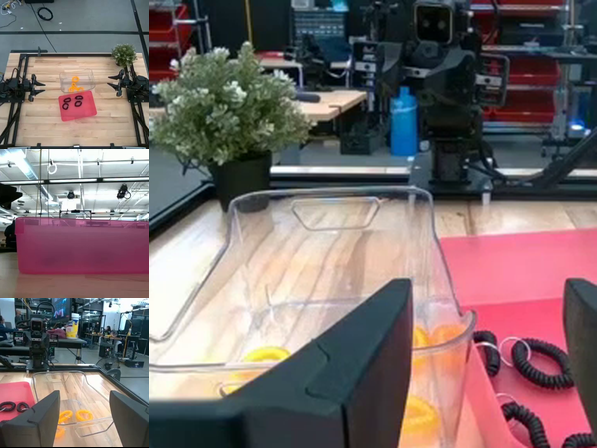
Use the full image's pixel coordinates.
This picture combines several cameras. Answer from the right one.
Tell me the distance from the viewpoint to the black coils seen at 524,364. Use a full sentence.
The black coils seen at 524,364 has a depth from the camera of 36.6 centimeters.

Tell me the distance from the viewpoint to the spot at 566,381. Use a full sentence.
The spot at 566,381 has a depth from the camera of 35.0 centimeters.

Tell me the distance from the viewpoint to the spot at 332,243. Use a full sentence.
The spot at 332,243 has a depth from the camera of 61.2 centimeters.

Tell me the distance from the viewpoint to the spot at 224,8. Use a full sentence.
The spot at 224,8 has a depth from the camera of 390.0 centimeters.

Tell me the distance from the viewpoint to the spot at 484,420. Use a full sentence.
The spot at 484,420 has a depth from the camera of 29.9 centimeters.

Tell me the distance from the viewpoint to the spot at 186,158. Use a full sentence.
The spot at 186,158 has a depth from the camera of 68.6 centimeters.

